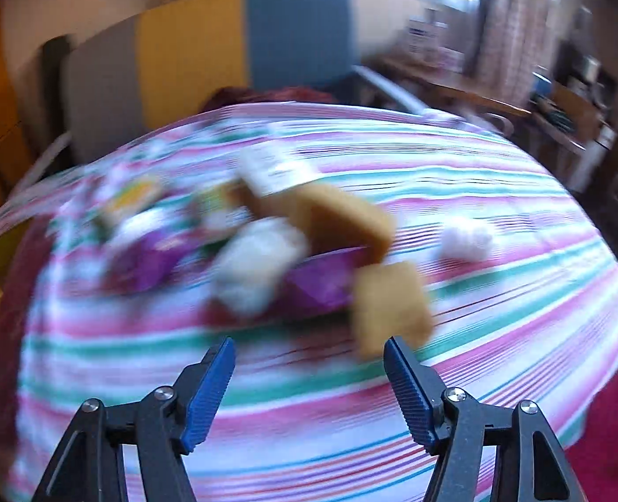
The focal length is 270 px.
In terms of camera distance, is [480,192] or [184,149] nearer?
[480,192]

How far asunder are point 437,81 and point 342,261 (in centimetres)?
90.0

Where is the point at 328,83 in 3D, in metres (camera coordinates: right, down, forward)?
(0.069, -0.587, 0.819)

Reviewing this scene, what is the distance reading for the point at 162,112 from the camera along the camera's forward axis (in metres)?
0.763

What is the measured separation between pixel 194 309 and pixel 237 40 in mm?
880

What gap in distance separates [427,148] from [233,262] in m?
0.370

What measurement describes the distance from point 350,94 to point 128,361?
994mm

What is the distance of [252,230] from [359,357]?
0.123 m

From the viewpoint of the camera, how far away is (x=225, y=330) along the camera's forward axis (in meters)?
0.191

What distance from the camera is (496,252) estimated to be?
0.251m

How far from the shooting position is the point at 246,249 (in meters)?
0.192

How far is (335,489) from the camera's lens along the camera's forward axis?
117mm

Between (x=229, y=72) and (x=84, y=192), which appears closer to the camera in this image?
(x=84, y=192)

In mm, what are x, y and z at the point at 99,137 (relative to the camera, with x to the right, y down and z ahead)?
(-793, -448, 741)

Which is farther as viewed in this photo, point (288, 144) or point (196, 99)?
point (196, 99)

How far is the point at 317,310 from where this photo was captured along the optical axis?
0.177 meters

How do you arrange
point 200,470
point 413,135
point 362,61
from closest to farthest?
point 200,470
point 413,135
point 362,61

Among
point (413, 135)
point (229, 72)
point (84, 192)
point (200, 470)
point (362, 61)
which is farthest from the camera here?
point (362, 61)

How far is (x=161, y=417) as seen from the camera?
0.191 ft

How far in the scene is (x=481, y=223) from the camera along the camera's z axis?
222mm

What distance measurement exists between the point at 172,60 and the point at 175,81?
82 millimetres

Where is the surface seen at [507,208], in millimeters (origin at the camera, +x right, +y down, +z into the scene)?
(281, -64, 307)

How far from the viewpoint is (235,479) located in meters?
0.119
